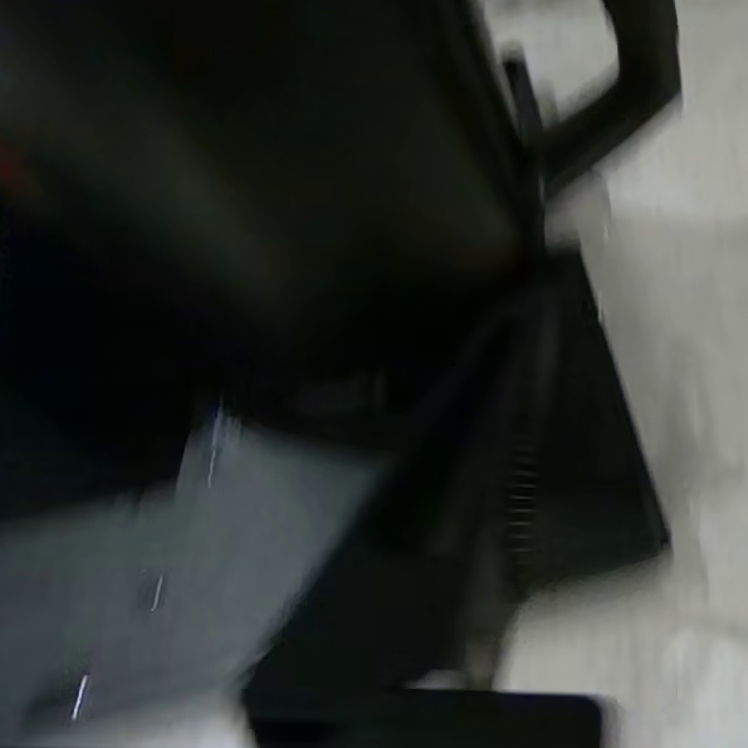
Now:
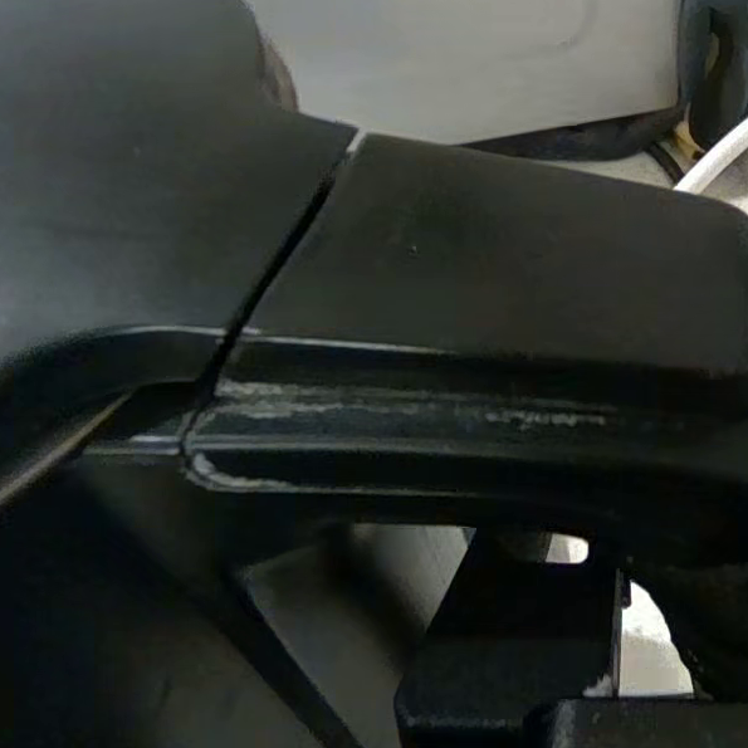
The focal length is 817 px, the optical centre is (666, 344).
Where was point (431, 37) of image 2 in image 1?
out of view
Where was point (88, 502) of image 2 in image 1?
out of view
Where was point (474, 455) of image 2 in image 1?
out of view
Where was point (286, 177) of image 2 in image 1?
out of view
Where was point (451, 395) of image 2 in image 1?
out of view
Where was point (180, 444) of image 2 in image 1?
out of view
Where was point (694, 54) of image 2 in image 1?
out of view
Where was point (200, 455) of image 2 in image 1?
out of view
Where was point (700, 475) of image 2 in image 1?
out of view
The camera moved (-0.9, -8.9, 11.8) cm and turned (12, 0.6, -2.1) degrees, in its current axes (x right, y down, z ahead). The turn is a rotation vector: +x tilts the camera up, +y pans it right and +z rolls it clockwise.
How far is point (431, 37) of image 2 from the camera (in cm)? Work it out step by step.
Same point in image 1: out of view, so can't triangulate
Depth ≈ 32.5 cm
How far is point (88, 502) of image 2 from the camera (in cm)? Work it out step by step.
Same point in image 1: out of view, so can't triangulate
Depth ≈ 6.4 cm
